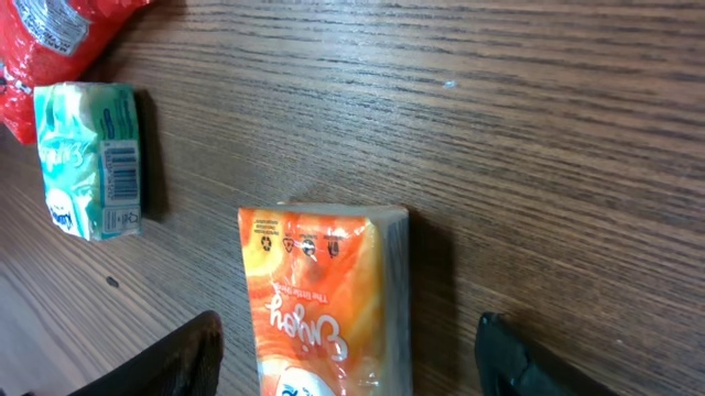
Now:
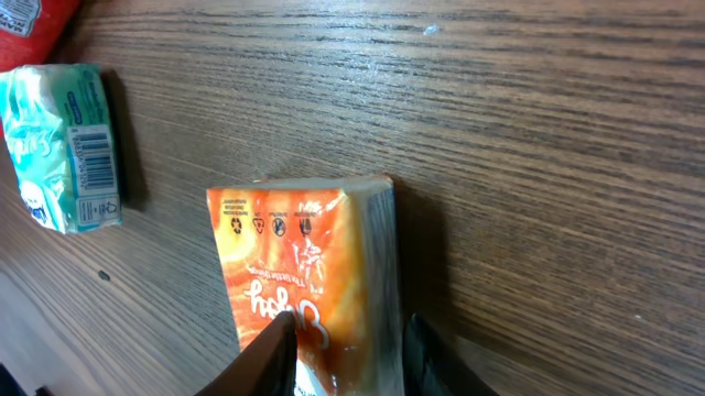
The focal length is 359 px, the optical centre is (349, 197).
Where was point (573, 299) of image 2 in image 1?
[564, 324]
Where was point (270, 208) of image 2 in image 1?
[301, 230]
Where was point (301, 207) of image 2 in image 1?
[330, 231]
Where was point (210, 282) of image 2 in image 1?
[224, 293]
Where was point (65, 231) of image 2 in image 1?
[89, 238]
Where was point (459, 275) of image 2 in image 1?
[464, 298]
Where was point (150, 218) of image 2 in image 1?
[168, 229]
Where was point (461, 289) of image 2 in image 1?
[465, 311]
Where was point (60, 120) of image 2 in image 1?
[94, 134]
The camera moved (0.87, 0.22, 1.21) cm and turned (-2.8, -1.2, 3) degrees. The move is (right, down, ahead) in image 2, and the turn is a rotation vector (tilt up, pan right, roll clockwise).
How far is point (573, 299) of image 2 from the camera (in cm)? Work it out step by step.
Match in image 1: (564, 324)
Lens distortion: small
With the camera's turn undone = (564, 324) rotated by (2.8, 1.2, -3) degrees = (577, 295)
Parallax in x = 577 - 573 = 4 px, too small to triangulate
Depth ≈ 8.1 cm
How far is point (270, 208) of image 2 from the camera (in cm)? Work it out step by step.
Match in image 1: (301, 230)
Lens distortion: small
With the camera's turn undone = (301, 230) rotated by (2.8, 1.2, -3) degrees = (310, 215)
Parallax in x = 310 - 270 = 40 px
Pixels from centre = 310 - 349 = -39 px
Depth = (focal length × move right - pixels from centre × move ahead) / parallax = (359 × 0.87 - (-39) × 1.21) / 40 = (312.33 - (-47.19)) / 40 = 359.52 / 40 = 9.0 cm
